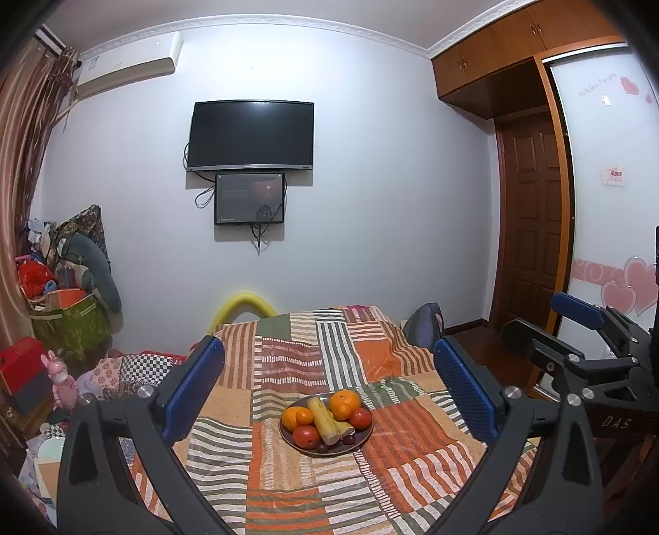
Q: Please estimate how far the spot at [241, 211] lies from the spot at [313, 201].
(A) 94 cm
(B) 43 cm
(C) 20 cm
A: B
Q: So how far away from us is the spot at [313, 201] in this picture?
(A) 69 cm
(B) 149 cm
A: B
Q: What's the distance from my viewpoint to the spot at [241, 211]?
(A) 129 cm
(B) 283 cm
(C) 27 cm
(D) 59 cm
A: A
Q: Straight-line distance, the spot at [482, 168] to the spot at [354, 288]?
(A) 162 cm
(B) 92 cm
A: A
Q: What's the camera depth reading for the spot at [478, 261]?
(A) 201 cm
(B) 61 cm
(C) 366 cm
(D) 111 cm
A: A
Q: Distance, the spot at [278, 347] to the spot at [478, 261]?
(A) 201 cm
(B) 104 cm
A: A
